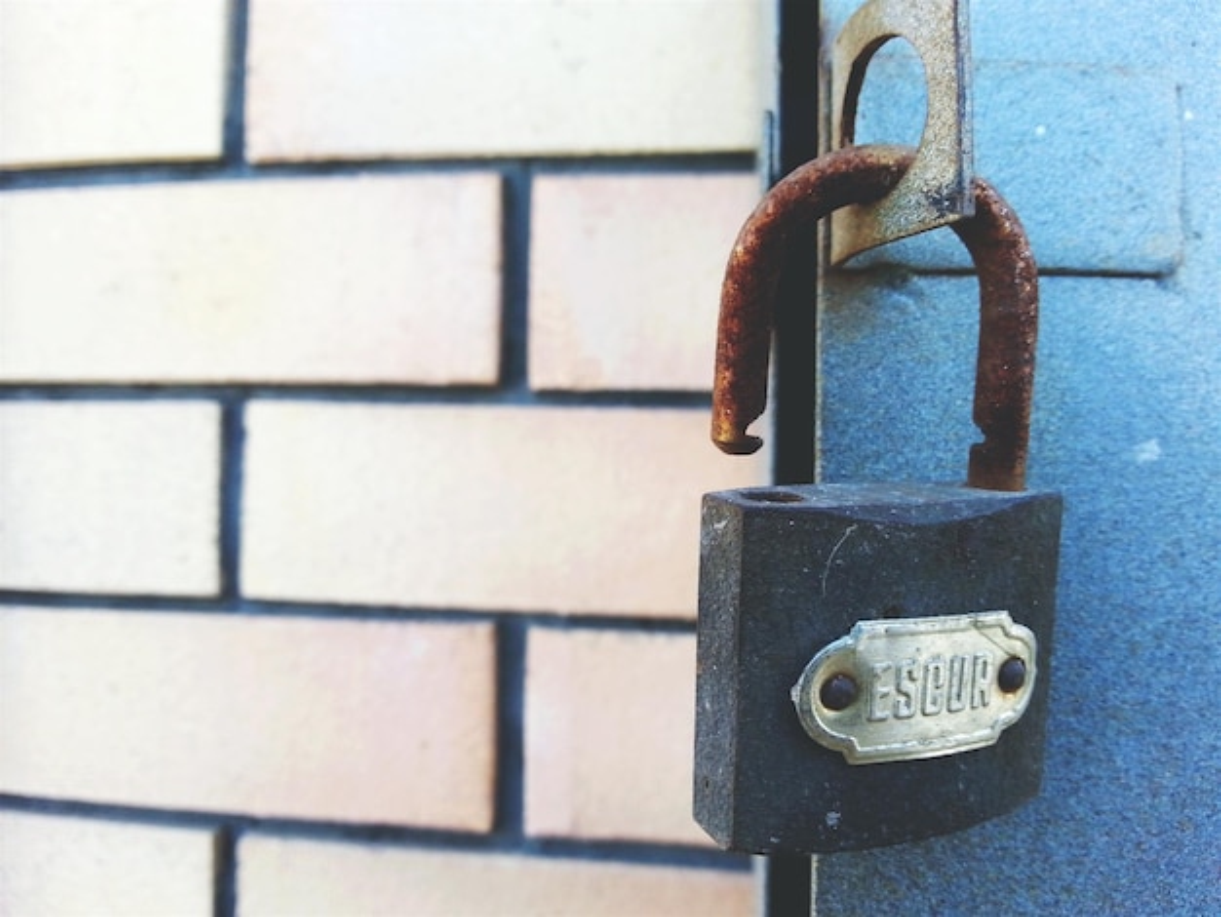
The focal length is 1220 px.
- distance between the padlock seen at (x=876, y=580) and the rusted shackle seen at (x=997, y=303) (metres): 0.057
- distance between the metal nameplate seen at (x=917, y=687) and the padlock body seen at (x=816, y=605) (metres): 0.023
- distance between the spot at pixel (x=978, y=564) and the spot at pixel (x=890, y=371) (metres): 0.057
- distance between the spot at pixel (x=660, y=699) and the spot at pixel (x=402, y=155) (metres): 0.155
